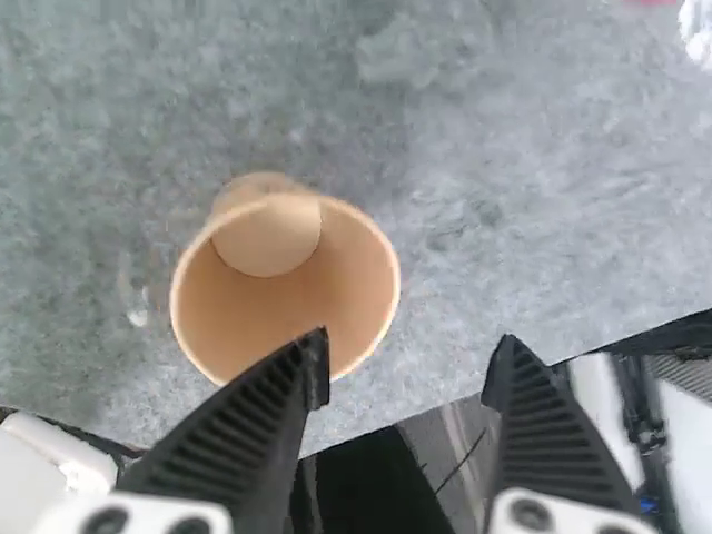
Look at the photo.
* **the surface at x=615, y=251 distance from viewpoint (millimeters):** 292
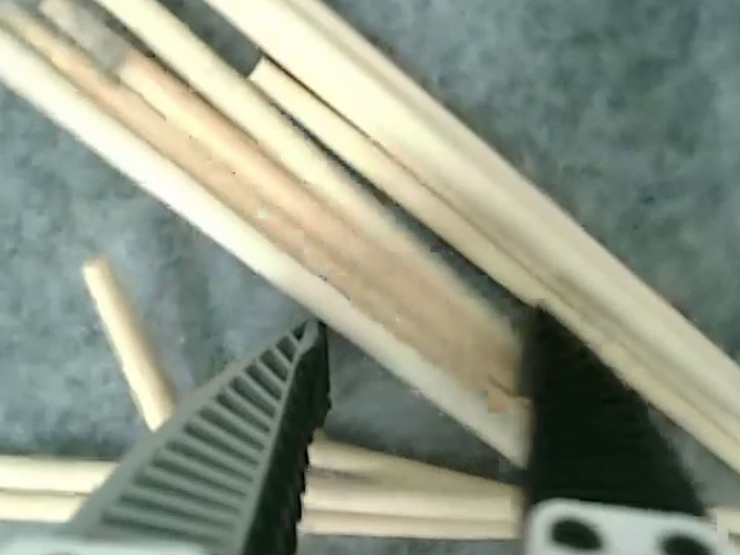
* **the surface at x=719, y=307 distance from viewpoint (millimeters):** 131
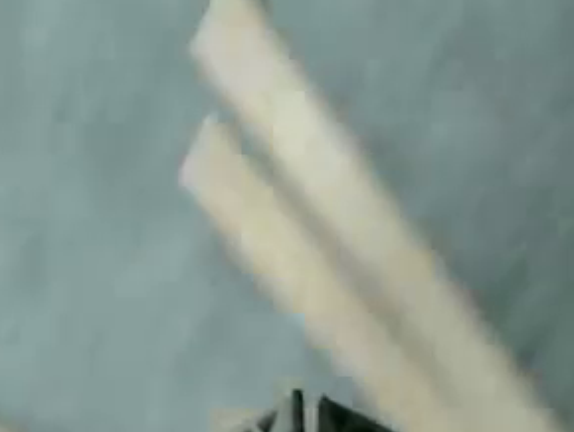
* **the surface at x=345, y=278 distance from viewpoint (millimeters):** 168
